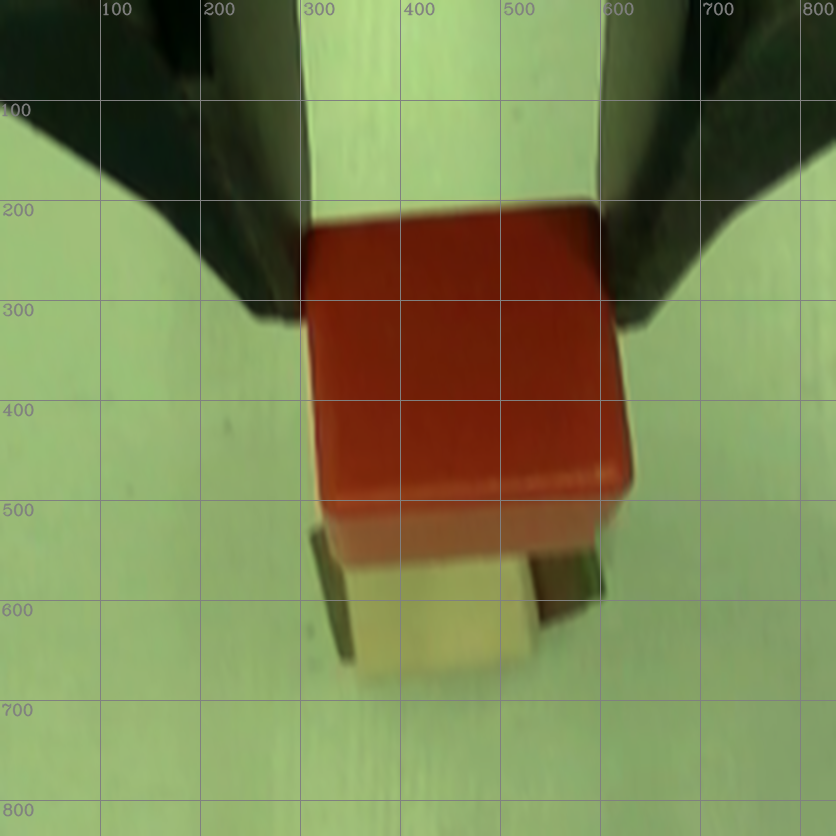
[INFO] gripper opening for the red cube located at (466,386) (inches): 1
